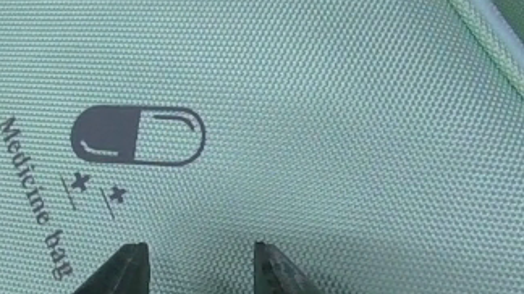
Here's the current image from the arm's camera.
### Can I get the width of the pill logo @ <110, 134>?
About 16 mm, judging by the image.

